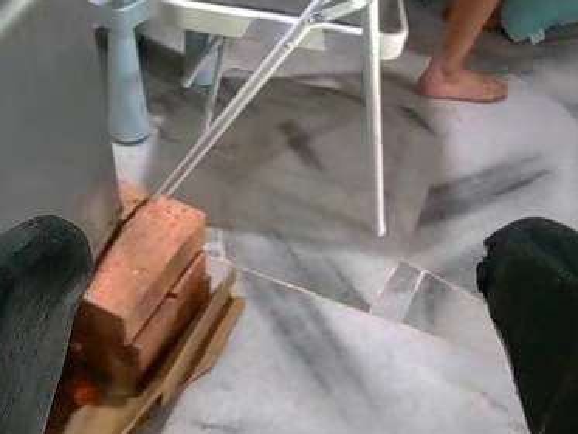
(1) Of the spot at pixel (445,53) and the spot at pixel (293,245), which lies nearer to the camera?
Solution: the spot at pixel (293,245)
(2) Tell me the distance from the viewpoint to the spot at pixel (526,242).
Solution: approximately 96 mm
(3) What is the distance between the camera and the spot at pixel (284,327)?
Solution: approximately 1004 mm
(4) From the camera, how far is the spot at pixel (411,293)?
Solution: approximately 1074 mm
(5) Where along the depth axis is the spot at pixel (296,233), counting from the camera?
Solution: approximately 1143 mm
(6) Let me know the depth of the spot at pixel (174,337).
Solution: approximately 913 mm
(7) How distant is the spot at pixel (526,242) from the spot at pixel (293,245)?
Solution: approximately 1028 mm
